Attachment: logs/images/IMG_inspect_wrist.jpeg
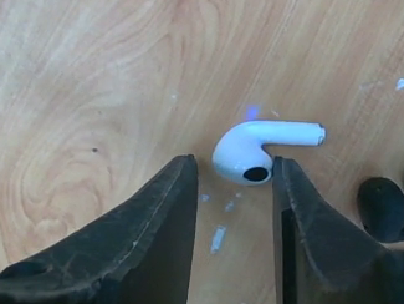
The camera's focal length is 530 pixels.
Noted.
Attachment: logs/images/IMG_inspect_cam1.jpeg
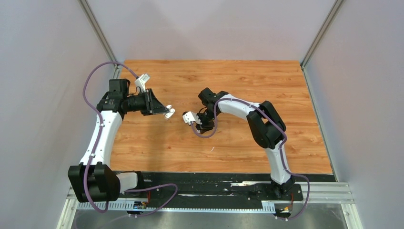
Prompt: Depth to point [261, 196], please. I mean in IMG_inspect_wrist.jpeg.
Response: 6.2 inches

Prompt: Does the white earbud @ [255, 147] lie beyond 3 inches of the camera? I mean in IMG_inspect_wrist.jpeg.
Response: Yes

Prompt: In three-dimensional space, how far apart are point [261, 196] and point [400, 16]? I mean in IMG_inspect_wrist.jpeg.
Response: 2.5 inches

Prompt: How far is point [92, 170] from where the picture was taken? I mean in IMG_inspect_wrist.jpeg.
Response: 6.2 inches

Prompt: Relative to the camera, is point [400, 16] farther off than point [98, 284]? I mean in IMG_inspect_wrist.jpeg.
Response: Yes

